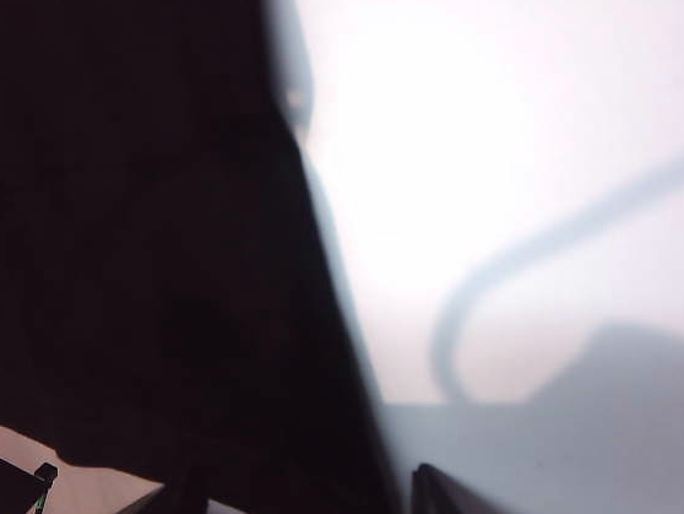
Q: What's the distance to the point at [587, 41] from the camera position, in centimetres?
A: 7.3 centimetres
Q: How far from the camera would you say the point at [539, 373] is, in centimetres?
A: 9.0 centimetres
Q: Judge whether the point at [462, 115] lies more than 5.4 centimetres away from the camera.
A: yes
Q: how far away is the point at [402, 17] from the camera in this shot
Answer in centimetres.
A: 8.5 centimetres
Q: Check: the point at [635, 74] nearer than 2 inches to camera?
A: no
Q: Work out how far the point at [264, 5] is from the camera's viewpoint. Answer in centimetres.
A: 9.7 centimetres
